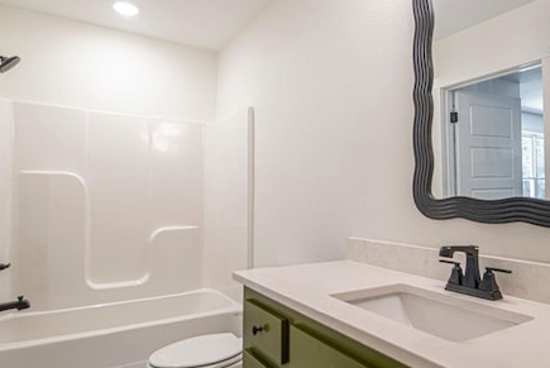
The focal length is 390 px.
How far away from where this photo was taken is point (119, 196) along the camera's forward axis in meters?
3.11

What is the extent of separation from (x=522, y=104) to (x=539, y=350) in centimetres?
72

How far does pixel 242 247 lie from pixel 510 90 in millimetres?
2001

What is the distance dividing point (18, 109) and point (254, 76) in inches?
62.5

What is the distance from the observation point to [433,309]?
3.77 ft

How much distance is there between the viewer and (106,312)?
2952 mm

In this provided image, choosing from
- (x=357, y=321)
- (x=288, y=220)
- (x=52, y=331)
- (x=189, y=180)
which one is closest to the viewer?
(x=357, y=321)

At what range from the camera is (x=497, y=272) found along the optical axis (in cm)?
108

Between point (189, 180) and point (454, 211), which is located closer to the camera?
point (454, 211)

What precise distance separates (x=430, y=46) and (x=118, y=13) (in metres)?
2.31

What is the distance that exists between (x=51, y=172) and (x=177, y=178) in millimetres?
860

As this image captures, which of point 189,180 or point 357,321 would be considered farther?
point 189,180

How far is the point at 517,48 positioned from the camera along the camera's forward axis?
110cm

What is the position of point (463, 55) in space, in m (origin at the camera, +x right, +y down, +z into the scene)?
(0.64, -0.44, 1.27)

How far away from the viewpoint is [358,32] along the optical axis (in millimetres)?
1759

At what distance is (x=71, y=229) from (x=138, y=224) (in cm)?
44

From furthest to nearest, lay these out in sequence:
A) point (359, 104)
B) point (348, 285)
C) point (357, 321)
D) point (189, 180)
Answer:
1. point (189, 180)
2. point (359, 104)
3. point (348, 285)
4. point (357, 321)

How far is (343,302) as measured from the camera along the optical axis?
1031 millimetres

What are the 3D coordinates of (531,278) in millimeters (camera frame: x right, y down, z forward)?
(708, 261, 999)

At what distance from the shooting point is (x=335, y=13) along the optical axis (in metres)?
1.92

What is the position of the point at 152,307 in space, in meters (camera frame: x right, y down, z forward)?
(-0.92, 0.95, 3.08)

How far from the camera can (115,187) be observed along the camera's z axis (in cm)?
310
